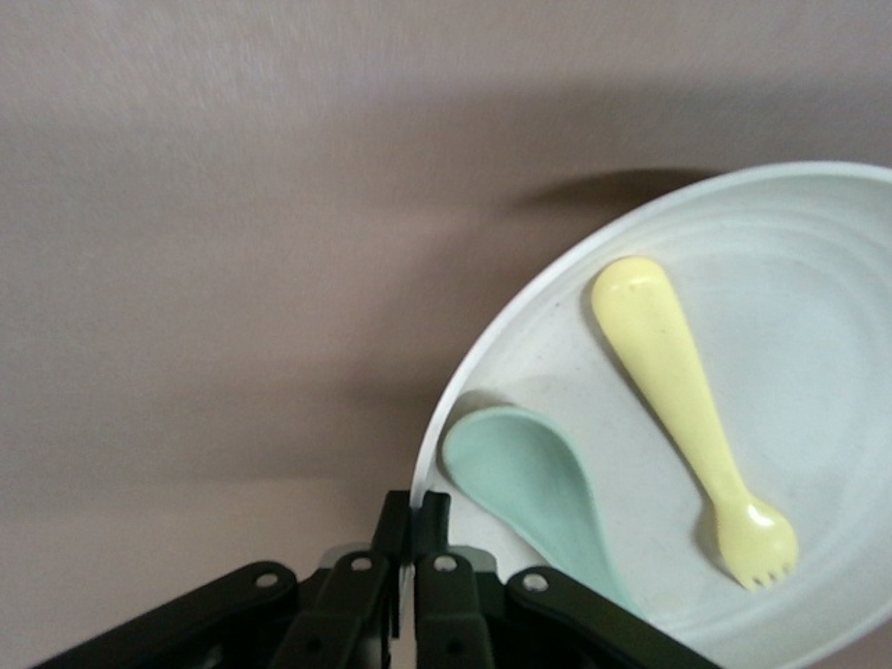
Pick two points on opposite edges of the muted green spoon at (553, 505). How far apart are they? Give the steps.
Actual span ≈ 3.2 cm
Endpoints: (525, 542), (582, 470)
Span in the image = √((582 − 525)² + (542 − 470)²) = 92 px
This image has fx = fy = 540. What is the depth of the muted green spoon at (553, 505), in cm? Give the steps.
Depth = focal length × actual span / span in the image = 540 × 3.2 / 92 = 18.8 cm
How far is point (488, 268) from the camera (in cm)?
16.8
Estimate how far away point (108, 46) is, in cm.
14.2
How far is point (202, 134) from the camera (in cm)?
15.1
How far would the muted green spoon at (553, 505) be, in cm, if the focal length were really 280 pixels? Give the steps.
Depth = focal length × actual span / span in the image = 280 × 3.2 / 92 = 9.7 cm
